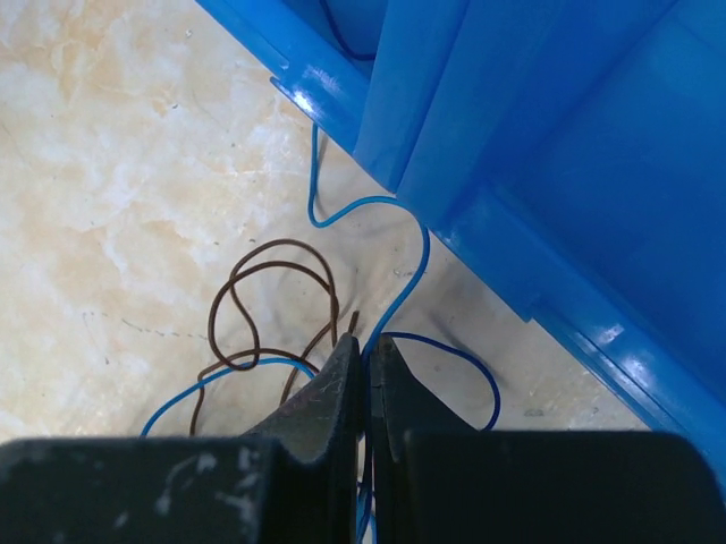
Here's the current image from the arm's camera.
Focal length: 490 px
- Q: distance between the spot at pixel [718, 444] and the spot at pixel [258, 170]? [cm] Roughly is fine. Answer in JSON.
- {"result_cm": 16}
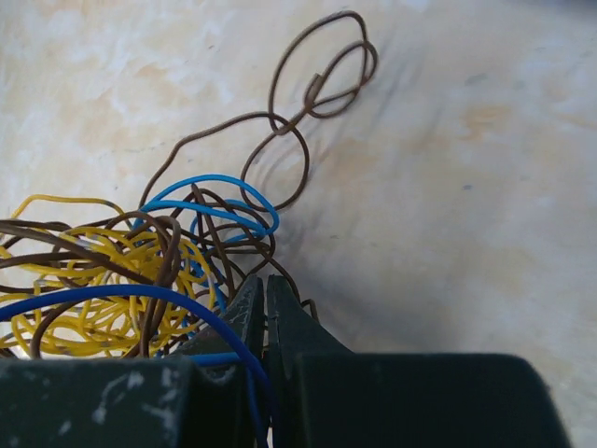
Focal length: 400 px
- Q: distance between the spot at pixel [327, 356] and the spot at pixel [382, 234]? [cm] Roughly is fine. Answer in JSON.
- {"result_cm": 12}
